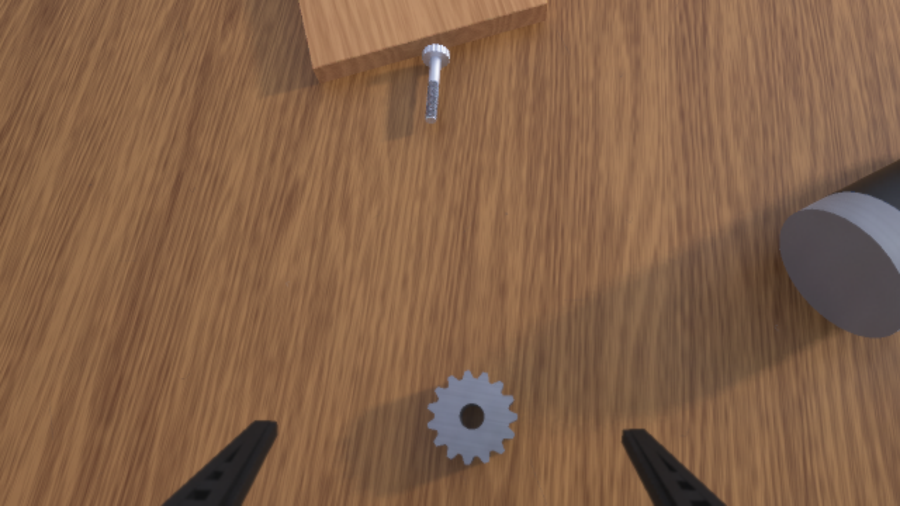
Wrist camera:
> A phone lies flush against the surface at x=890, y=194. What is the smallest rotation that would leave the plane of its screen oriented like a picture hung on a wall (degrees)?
56
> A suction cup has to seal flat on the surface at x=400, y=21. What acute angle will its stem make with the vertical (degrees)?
0
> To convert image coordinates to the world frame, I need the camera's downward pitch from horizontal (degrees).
70
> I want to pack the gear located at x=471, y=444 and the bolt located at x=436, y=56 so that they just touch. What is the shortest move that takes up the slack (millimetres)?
125
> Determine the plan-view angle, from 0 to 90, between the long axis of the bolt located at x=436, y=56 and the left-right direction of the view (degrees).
87
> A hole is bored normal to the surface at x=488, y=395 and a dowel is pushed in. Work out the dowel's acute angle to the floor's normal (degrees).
0
